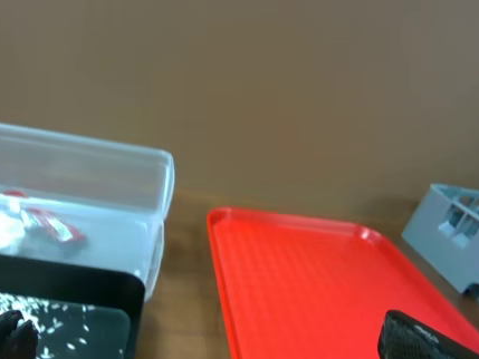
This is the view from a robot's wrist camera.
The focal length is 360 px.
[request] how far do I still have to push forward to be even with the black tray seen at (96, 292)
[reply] 20.1 centimetres
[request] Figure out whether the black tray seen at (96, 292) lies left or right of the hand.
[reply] left
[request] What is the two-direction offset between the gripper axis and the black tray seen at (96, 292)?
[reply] 10.5 centimetres to the left, then 15.7 centimetres down
